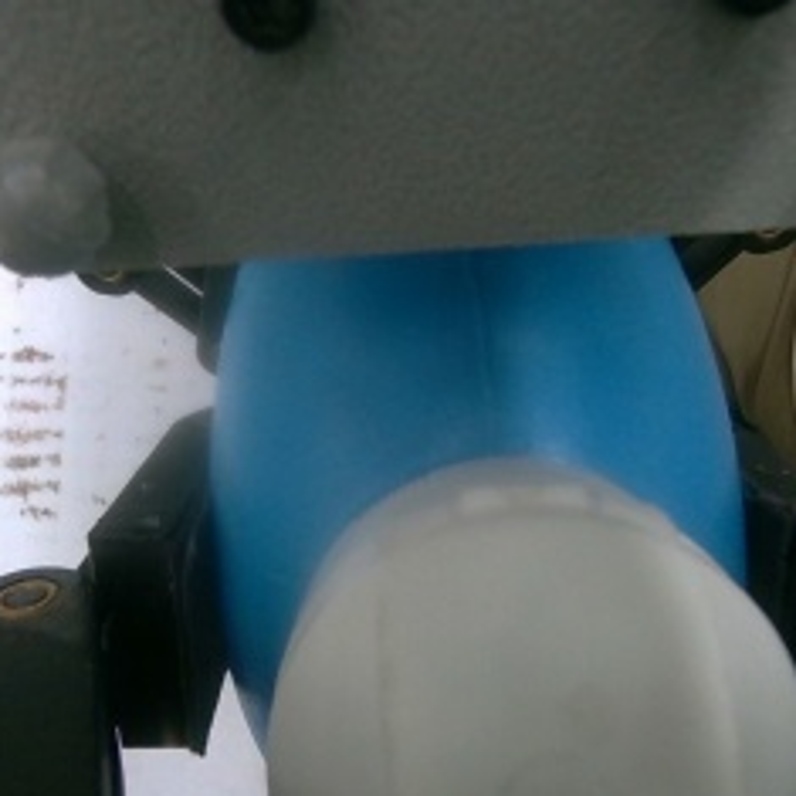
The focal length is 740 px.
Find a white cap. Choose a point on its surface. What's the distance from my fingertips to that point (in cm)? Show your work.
Where the fingertips would meet: at (443, 456), depth ≈ 11.4 cm
White cap: at (536, 668), depth ≈ 5.2 cm
Forward = object depth - fingertip depth = 5.2 - 11.4 = -6.2 cm
Right of the fingertips ≈ 0.1 cm
Down from the fingertips ≈ 1.1 cm
Distance = √(forward² + right² + down²) = √((-6.2)² + 0.1² + 1.1²) = 6.3 cm
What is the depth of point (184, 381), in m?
0.314
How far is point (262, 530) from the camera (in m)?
0.077
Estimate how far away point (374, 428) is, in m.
0.072
